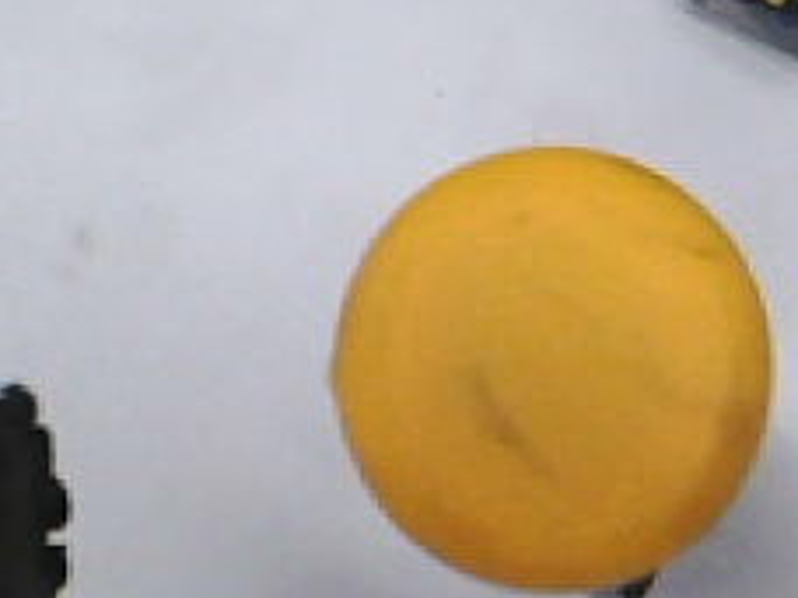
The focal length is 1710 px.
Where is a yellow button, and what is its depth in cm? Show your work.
Position in the image: (551, 375)
Edges: (517, 585), (589, 151)
Size in the image = √((589 - 517)² + (585 - 151)²) = 440 px
Physical size ≈ 3.8 cm
Distance from the camera = focal length · physical size / size in the image = 1710 · 3.8 / 440 = 14.8 cm
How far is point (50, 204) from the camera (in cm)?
23.0
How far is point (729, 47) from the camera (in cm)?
23.4
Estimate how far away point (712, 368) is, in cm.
14.7
